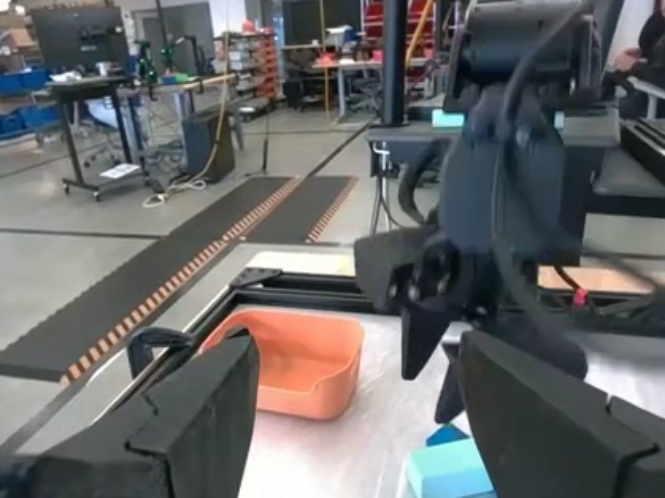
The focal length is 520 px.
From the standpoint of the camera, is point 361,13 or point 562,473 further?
point 361,13

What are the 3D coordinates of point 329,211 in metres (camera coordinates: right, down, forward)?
(-0.025, -0.245, 3.404)

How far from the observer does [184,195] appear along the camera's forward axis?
3.953 metres

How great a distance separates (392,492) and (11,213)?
4308 millimetres

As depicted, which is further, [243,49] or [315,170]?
[243,49]

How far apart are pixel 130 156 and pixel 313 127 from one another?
1.991 metres

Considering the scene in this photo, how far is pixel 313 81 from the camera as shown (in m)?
5.604

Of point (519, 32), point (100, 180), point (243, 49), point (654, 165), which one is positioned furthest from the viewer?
point (243, 49)

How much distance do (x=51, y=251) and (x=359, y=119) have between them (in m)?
3.536

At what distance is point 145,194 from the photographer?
407.9cm

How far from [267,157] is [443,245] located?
4586 mm

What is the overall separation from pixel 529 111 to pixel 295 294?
0.494 meters

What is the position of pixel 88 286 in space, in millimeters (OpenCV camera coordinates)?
(-1282, 195, 2634)

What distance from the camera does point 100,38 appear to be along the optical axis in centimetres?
358.7

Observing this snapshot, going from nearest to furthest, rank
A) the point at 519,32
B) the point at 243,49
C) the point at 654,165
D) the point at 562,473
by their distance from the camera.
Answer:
the point at 562,473
the point at 519,32
the point at 654,165
the point at 243,49

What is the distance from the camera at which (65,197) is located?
4174 millimetres

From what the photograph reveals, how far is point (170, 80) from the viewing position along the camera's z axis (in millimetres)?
4201

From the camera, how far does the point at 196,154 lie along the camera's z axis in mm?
4152

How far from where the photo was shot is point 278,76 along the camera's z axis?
18.062 feet

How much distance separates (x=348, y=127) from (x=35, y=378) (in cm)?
417.5

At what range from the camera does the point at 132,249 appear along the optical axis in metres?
3.049

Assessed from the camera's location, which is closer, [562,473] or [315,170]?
[562,473]

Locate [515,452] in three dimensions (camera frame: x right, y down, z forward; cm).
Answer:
(3.0, 3.3, 8.3)
